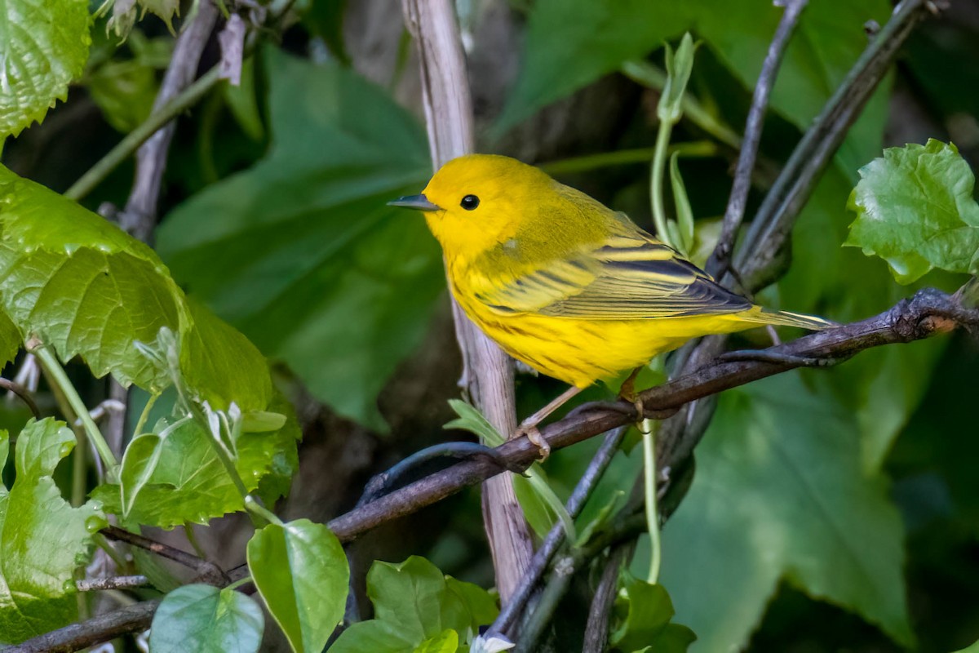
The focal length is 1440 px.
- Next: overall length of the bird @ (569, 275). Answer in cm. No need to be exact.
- The maximum extent of the bird @ (569, 275) is roughly 12 centimeters.
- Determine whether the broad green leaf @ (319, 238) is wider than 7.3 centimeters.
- Yes.
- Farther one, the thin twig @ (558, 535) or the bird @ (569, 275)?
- Between the thin twig @ (558, 535) and the bird @ (569, 275), the object deeper in the scene is the bird.
